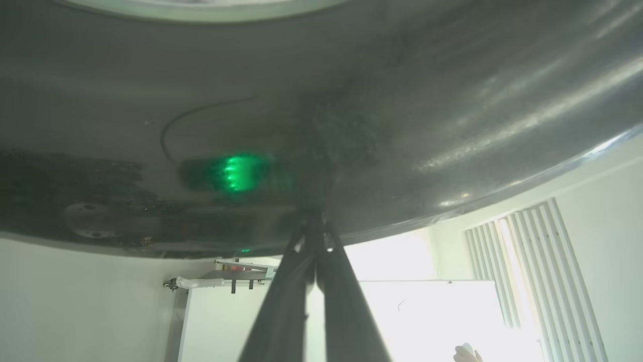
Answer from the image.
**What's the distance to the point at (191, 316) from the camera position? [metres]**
Somewhere near 0.822 metres.

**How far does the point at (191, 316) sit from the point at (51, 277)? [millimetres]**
Looks like 454 millimetres.

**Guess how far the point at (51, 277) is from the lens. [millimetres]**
About 477 millimetres from the camera.

